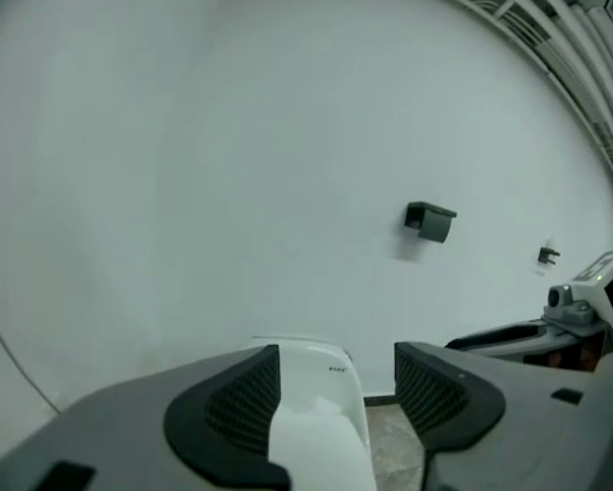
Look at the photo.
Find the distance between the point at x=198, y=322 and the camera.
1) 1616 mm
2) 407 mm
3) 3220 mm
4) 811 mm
4

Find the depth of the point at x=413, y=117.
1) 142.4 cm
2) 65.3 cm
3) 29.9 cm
2

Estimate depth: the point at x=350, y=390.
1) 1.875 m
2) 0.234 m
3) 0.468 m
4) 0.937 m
3

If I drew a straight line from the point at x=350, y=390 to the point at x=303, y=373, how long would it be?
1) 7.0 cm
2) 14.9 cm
2

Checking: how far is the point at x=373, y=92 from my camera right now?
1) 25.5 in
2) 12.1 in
1

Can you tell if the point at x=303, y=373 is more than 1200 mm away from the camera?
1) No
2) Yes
1

